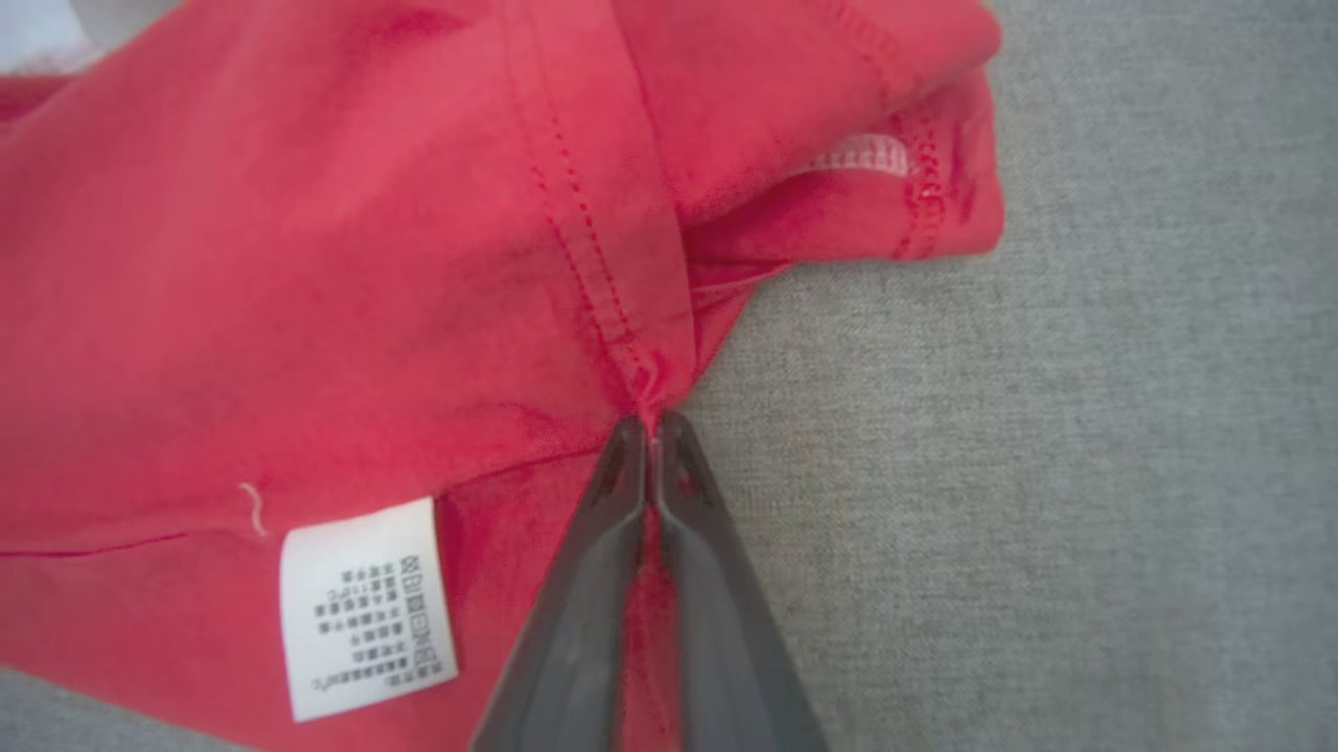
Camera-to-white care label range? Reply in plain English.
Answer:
The camera is separated from the white care label by 94 mm.
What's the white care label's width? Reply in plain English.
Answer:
To grasp the white care label, the gripper must open about 29 mm.
